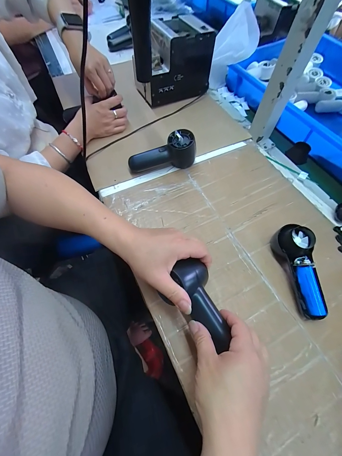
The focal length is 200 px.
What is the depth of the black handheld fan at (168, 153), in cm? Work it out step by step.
Edge pixels: (128, 159), (196, 151)
Real size ≈ 14.9 cm
Size in the image = sqrt((196 - 128)^2 + (159 - 151)^2) = 68 px
Distance from the camera = focal length * real size / size in the image = 200 * 14.9 / 68 = 43.8 cm
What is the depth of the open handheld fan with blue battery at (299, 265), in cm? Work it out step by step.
Edge pixels: (291, 223), (307, 319)
Real size ≈ 15.8 cm
Size in the image = sqrt((307 - 291)^2 + (319 - 223)^2) = 97 px
Distance from the camera = focal length * real size / size in the image = 200 * 15.8 / 97 = 32.6 cm
